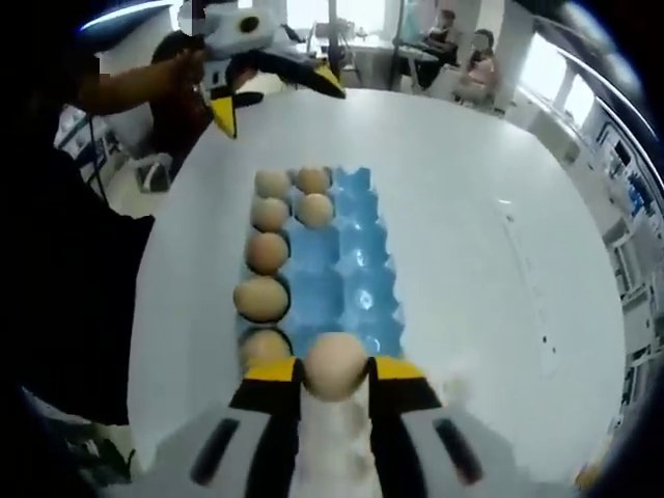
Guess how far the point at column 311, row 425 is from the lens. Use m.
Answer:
0.135 metres
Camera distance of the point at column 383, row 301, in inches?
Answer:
7.6 inches
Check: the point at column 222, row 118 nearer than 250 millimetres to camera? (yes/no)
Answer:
yes
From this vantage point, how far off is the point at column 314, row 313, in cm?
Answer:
18.4 centimetres
